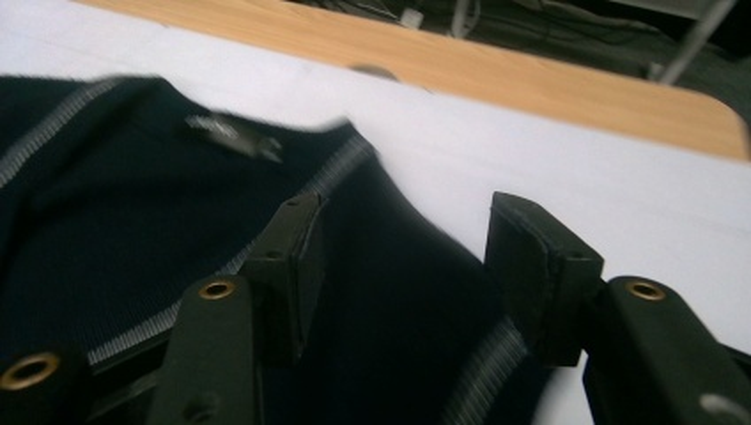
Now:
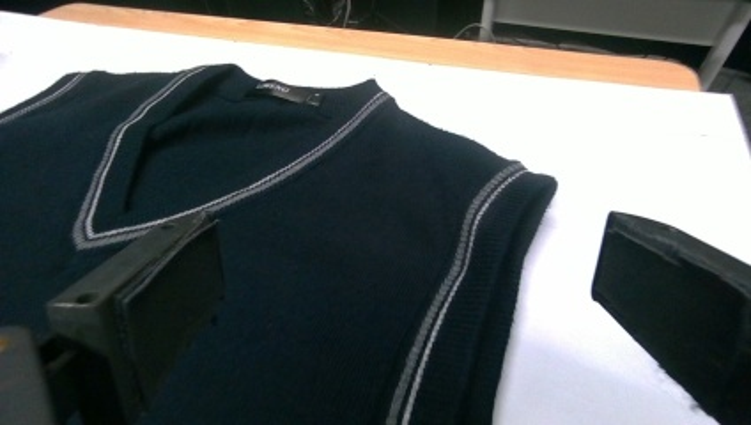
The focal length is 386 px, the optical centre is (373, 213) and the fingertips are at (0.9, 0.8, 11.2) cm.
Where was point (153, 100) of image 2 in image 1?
[32, 141]
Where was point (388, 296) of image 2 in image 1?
out of view
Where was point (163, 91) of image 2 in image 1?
[51, 125]
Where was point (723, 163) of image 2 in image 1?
out of view
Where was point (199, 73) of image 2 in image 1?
[107, 93]
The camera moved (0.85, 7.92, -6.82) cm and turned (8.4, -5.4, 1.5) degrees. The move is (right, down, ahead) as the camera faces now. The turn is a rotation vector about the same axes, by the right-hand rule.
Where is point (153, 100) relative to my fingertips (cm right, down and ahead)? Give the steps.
Match in image 1: (32, 141)
Lens distortion: small
Without the rotation = (32, 141) rotated by (-8.4, 5.4, -1.5) degrees = (95, 209)
Shift in y = 209 - 100 = 109 px
Pixels from centre = 209 - 213 = -4 px
Depth = (focal length * move down - pixels from centre * move ahead) / shift = (386 * 7.92 - (-4) * (-6.82)) / 109 = (3057.12 - 27.28) / 109 = 3029.84 / 109 = 27.8 cm
Right of the camera ~ -16.1 cm
Down from the camera ~ -8.3 cm
Offset = (right, down, depth) - fingertips = (-16.1, -8.3, 27.8) - (0.9, 0.8, 11.2) = (-17.0, -9.1, 16.6) cm
Would the fingertips close on that exact spot? no
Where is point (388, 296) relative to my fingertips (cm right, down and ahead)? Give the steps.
Match in image 1: out of view, so can't triangulate
Estimated depth ~ 17.0 cm
Right of the camera = (x - centre x) * depth / focal length = (388 - 373) * 17.0 / 386 = 0.7 cm
Down from the camera = (y - centre y) * depth / focal length = (296 - 213) * 17.0 / 386 = 3.7 cm
Offset = (right, down, depth) - fingertips = (0.7, 3.7, 17.0) - (0.9, 0.8, 11.2) = (-0.2, 2.9, 5.8) cm
Would the fingertips close on that exact spot? no
